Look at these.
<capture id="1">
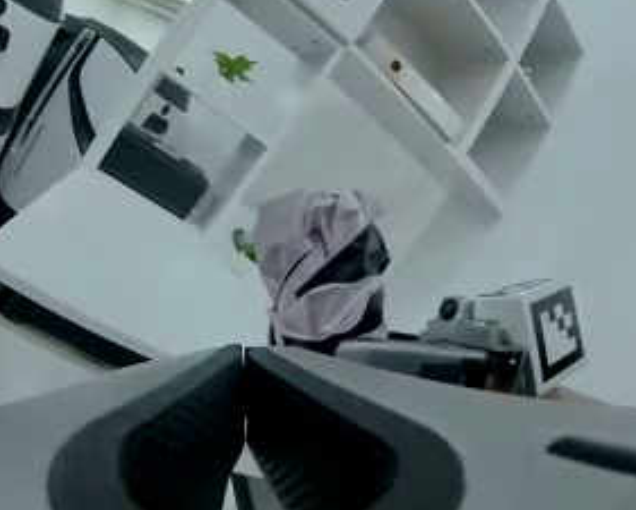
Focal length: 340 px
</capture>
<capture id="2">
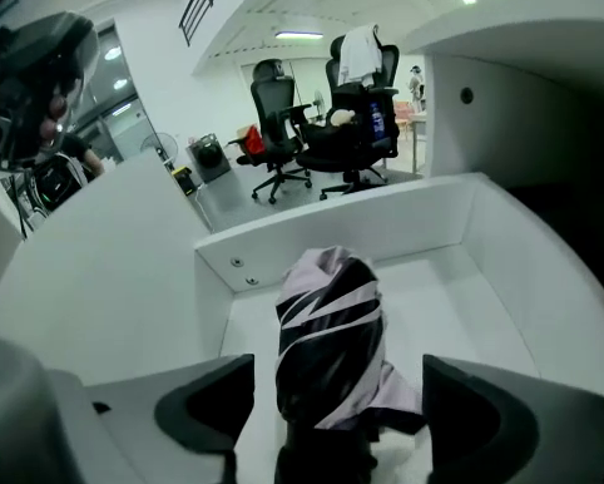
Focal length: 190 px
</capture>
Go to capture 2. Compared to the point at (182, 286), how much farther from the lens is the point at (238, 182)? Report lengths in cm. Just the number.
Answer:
247.2
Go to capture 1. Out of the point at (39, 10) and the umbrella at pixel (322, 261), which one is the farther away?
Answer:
point at (39, 10)
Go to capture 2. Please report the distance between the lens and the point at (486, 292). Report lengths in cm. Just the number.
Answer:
12.1
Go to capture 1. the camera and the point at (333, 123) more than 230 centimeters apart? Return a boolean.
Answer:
false
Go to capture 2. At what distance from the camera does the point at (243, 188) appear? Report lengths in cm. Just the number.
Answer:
235.4
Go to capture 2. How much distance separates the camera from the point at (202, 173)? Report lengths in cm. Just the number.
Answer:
329.2
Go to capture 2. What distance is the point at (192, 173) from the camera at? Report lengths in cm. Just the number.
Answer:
327.5
